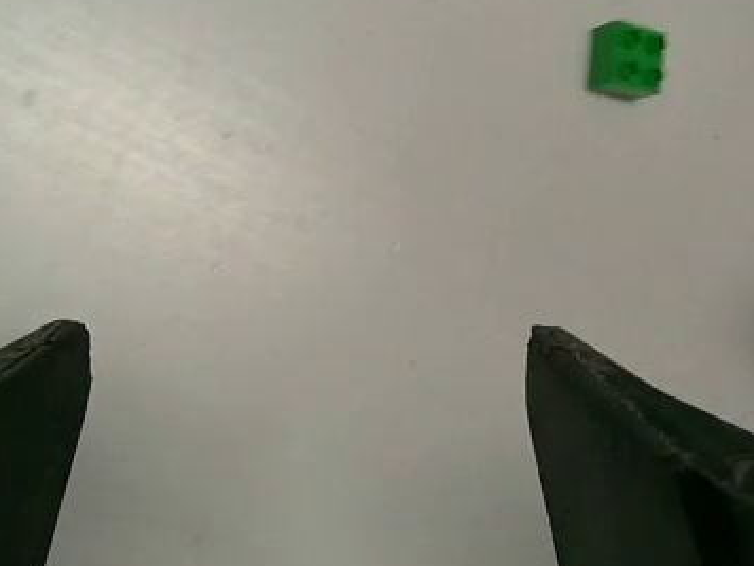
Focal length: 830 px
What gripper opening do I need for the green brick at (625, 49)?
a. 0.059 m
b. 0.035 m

b

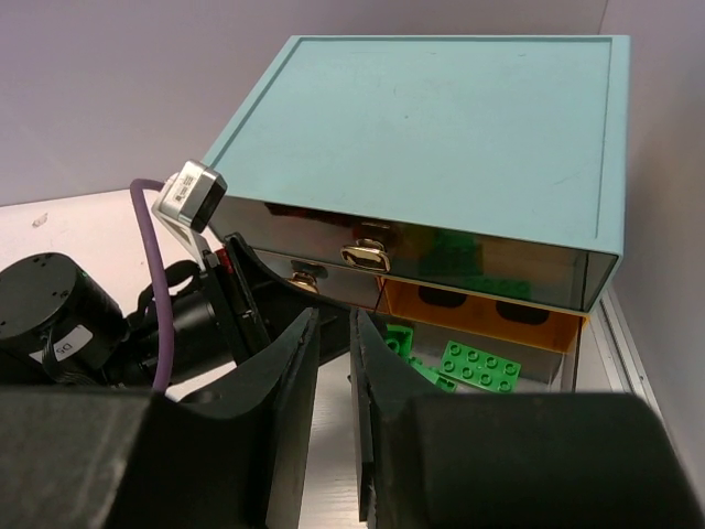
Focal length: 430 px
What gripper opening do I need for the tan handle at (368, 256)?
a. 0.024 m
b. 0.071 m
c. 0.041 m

a

